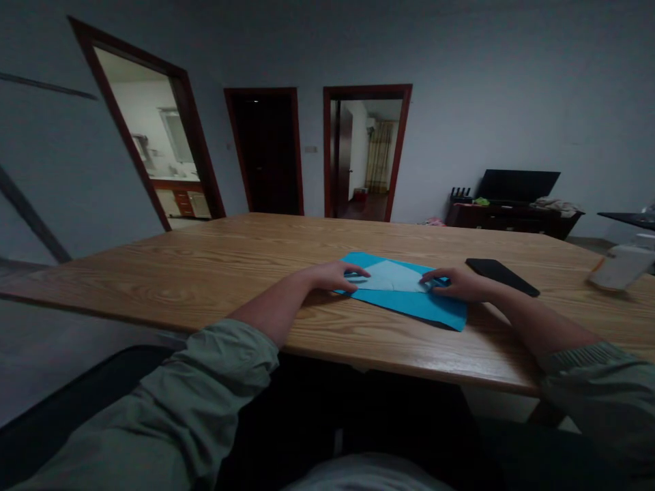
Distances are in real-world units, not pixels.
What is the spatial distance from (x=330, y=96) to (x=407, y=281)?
2.620 metres

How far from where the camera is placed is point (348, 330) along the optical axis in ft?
1.051

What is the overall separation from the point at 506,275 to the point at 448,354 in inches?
11.99

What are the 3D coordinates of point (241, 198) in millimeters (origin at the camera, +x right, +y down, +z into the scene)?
(-1124, -833, 2977)

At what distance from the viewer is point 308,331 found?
1.063 feet

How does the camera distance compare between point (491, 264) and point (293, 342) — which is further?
point (491, 264)

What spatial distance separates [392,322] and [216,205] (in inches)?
107.89

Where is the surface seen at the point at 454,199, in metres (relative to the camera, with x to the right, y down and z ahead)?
(1.393, -0.673, 2.177)

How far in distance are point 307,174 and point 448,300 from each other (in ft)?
8.228

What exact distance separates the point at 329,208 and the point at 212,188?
4.379ft

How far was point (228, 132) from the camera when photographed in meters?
2.431

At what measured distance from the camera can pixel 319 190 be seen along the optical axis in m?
2.611

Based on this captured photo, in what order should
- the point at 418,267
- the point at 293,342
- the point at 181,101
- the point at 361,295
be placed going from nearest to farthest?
1. the point at 293,342
2. the point at 361,295
3. the point at 418,267
4. the point at 181,101

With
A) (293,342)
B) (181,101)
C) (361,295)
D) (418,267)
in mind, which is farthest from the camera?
(181,101)

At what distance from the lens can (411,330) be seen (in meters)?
0.312

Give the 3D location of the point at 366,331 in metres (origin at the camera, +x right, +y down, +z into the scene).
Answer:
(0.060, 0.170, 0.315)

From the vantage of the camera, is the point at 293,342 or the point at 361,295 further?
the point at 361,295

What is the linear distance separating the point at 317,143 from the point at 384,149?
12.759ft

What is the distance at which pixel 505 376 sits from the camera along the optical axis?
0.233 metres

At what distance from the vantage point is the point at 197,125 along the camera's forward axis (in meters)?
2.098

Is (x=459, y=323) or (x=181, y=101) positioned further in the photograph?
(x=181, y=101)

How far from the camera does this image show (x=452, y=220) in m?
2.200

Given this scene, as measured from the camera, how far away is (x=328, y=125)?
2.168 metres
